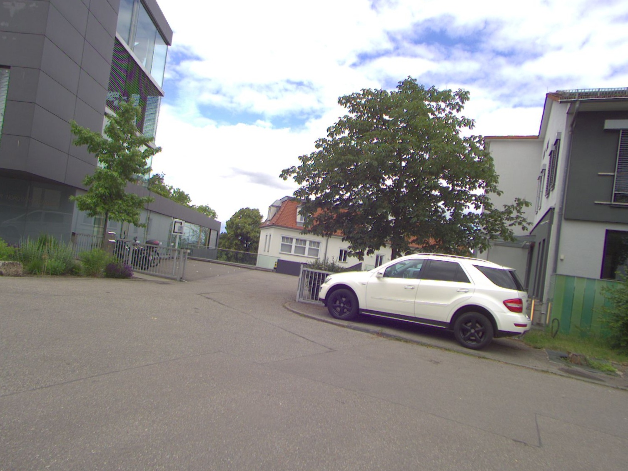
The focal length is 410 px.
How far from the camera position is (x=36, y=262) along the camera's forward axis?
34.4ft

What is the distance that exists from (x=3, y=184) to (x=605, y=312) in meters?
20.8

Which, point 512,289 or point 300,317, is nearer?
point 512,289

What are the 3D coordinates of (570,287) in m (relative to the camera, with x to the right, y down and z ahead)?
(7.38, 1.45, 12.28)

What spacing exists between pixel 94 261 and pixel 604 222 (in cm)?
1635

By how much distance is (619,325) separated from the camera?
997cm

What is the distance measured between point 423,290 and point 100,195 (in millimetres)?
9247

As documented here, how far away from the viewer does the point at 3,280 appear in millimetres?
8526

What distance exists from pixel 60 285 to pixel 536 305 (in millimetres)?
14948

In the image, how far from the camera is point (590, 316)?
12.1 metres

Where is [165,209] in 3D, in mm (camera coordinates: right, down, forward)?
(-9987, -1668, 27186)

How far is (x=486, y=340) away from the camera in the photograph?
8.24 m

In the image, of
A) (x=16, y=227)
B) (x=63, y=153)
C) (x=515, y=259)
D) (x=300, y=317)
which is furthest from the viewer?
(x=515, y=259)

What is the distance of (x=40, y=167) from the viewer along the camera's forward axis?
13.4m

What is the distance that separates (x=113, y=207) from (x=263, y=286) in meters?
6.98

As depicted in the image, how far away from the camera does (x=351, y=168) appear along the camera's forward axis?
42.9 feet

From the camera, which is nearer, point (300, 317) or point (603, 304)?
point (300, 317)

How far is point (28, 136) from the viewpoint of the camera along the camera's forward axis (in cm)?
1273

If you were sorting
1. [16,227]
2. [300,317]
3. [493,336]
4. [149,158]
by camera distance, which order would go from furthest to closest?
[16,227], [149,158], [300,317], [493,336]

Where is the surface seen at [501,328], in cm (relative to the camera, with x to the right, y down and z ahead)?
(366, 177, 823)

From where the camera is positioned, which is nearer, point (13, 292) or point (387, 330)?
point (13, 292)

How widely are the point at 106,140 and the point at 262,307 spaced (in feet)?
23.5

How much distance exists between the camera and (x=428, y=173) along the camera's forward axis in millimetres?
12158
